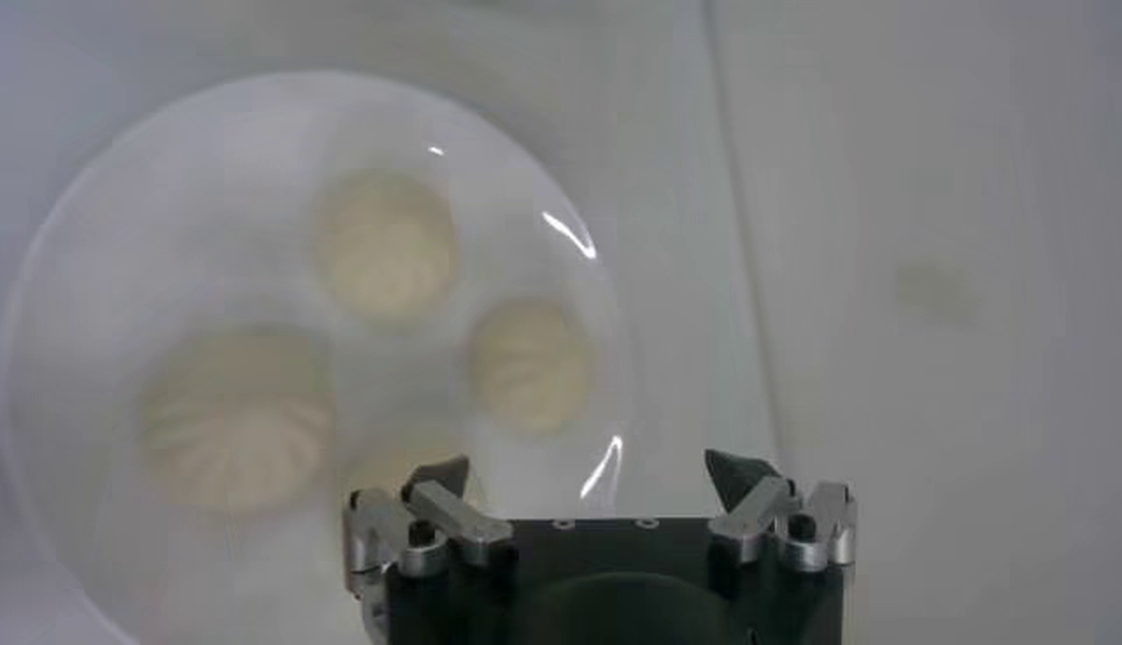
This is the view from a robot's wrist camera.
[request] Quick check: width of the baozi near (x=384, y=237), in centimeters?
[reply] Somewhere near 7.7 cm.
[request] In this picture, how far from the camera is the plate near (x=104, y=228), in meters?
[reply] The plate near (x=104, y=228) sits about 0.239 m away.
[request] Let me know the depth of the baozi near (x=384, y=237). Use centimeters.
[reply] I'd estimate 32.7 cm.
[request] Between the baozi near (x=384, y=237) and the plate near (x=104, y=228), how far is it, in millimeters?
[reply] It's about 127 mm.
